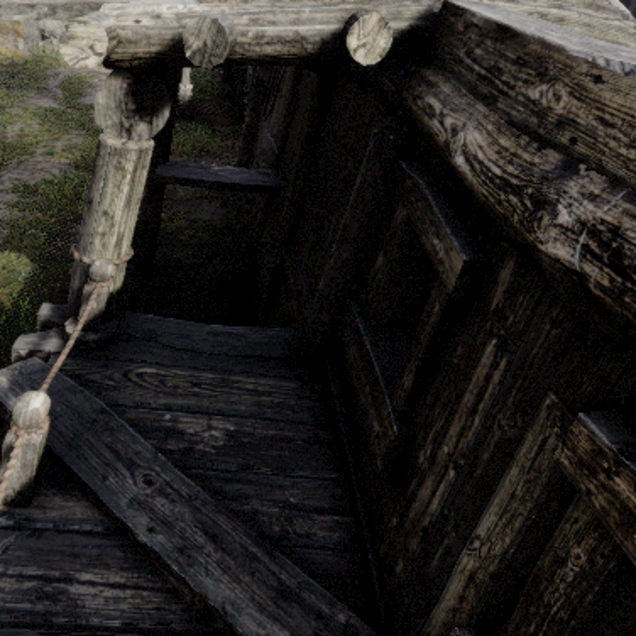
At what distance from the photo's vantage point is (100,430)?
3.76 metres

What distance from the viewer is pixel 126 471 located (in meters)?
3.56

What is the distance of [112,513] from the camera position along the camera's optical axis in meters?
3.34

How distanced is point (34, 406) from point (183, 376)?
1.64 meters

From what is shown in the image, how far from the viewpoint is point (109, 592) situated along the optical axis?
3.03 meters

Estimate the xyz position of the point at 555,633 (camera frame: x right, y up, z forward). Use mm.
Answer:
(735, -983, 1975)

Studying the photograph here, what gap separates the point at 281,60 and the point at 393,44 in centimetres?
80

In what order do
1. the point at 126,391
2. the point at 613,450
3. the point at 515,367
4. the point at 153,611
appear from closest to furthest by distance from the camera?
the point at 613,450
the point at 515,367
the point at 153,611
the point at 126,391

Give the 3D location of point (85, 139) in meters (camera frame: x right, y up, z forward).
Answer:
(-7.27, 5.55, 15.56)

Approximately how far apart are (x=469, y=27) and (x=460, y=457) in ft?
7.82

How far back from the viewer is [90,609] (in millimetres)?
2946

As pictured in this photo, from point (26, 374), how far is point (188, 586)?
6.94 feet

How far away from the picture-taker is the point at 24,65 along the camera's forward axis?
22.3 meters

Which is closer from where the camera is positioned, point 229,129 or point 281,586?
point 281,586

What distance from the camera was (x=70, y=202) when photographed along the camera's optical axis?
11.8 metres

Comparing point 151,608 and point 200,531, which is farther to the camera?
point 200,531

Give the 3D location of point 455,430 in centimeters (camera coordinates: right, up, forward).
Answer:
(66, -53, 287)

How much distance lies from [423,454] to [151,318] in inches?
116

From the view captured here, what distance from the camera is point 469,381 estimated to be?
9.20 ft

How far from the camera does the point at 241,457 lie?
399 cm

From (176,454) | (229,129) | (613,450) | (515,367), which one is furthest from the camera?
(229,129)

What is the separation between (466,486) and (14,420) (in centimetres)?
238

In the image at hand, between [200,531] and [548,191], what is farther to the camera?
[200,531]
